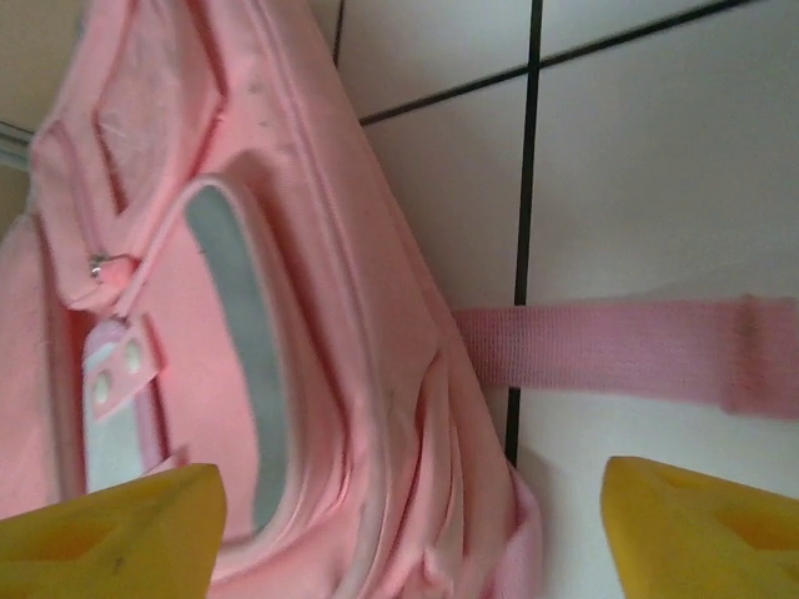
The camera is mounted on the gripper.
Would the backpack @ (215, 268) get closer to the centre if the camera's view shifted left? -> yes
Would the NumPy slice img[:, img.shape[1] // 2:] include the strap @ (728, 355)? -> yes
